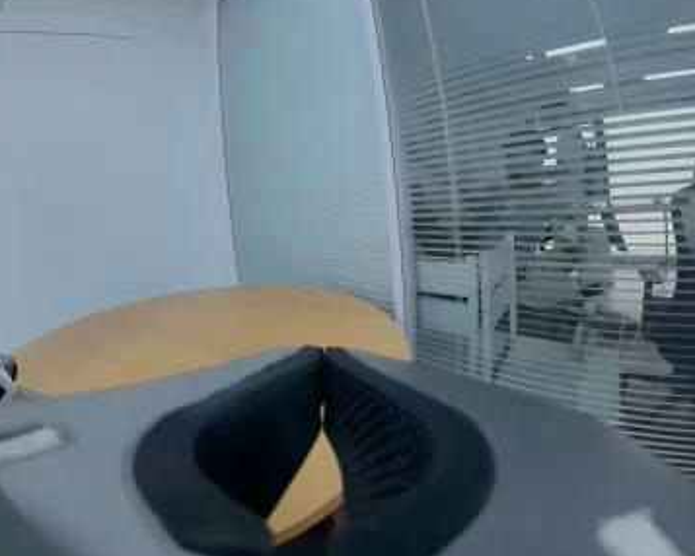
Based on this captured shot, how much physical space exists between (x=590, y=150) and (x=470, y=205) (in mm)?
290

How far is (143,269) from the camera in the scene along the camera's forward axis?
1.377 m

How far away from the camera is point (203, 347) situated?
2.049 ft

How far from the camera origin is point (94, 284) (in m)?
1.242

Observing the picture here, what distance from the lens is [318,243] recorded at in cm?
108.2

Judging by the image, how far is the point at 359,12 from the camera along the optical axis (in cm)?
67.0

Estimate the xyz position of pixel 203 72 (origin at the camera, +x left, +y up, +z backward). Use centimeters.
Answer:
(88.5, 121.1, -136.5)

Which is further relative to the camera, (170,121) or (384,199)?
(170,121)

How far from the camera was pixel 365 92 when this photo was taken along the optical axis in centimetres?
75.8

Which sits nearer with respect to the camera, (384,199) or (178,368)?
(178,368)

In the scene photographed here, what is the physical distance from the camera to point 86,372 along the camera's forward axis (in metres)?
0.495

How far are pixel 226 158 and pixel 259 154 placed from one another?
37.0 cm

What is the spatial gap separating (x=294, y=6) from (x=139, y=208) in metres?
1.264

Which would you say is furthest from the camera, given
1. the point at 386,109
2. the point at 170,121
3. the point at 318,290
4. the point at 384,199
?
the point at 170,121

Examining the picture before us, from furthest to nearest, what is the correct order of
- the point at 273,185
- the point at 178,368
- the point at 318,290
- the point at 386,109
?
the point at 273,185 → the point at 318,290 → the point at 386,109 → the point at 178,368

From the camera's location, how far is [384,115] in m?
0.727

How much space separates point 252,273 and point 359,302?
853 millimetres

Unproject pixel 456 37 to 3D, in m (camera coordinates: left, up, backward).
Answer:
(-0.279, 0.556, -0.532)

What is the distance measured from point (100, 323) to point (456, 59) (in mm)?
1243

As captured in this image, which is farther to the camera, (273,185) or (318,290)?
(273,185)

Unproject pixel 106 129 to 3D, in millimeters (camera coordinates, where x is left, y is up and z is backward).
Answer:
(1289, 718, -1125)

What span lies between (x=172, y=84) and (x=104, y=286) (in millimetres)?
1210

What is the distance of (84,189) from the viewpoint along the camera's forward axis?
1126mm
